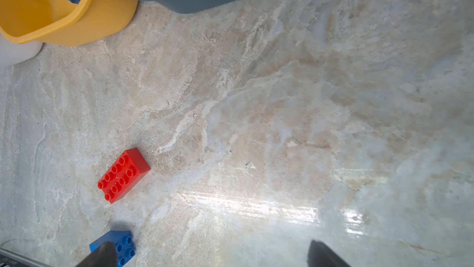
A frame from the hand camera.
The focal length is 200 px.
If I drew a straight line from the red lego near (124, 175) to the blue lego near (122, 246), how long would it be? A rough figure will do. 89 mm
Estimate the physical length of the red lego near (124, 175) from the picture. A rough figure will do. 67 mm
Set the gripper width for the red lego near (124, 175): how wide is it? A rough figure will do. 34 mm
